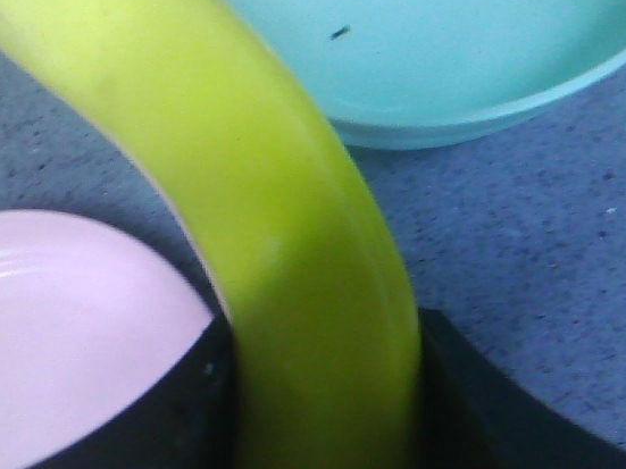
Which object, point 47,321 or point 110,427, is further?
point 47,321

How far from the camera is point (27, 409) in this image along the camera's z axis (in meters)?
0.233

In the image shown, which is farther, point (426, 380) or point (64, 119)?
point (64, 119)

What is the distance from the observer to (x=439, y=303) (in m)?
0.234

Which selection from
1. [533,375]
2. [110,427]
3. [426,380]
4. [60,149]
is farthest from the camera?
[60,149]

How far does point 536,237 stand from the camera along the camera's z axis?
9.32 inches

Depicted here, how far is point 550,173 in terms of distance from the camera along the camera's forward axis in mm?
242

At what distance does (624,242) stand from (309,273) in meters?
0.199

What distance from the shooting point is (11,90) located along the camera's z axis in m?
0.264

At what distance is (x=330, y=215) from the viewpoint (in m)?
0.083

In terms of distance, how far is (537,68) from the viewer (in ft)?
0.736

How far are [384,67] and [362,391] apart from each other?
0.188 m

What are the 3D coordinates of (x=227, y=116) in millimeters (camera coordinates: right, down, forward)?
(-12, -17, 82)

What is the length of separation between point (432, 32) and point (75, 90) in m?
0.198

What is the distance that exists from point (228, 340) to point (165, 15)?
53 millimetres

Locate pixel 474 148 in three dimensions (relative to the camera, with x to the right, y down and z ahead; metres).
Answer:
(0.071, -0.038, 0.246)

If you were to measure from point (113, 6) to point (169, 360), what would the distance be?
0.571 feet

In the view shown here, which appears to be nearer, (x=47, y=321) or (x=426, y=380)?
(x=426, y=380)

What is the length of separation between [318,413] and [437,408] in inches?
0.79

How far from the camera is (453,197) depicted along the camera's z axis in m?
0.242

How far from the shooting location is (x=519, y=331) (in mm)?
230

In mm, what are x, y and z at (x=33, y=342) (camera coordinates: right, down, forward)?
(-115, 44, 238)

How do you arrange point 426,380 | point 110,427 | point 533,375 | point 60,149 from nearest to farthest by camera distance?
point 110,427 → point 426,380 → point 533,375 → point 60,149
